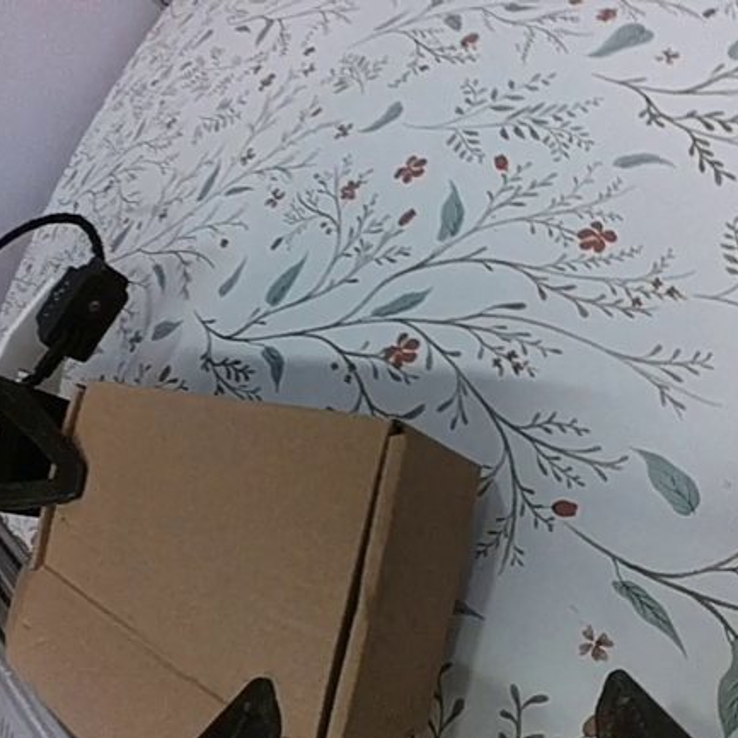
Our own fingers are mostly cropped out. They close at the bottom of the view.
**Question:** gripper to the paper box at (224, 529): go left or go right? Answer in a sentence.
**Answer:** Aligning the TCP with the paper box at (224, 529) requires a shift to the left.

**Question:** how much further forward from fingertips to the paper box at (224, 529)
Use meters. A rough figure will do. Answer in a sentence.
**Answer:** The along-axis distance from the fingertips to the paper box at (224, 529) works out to 0.07 m.

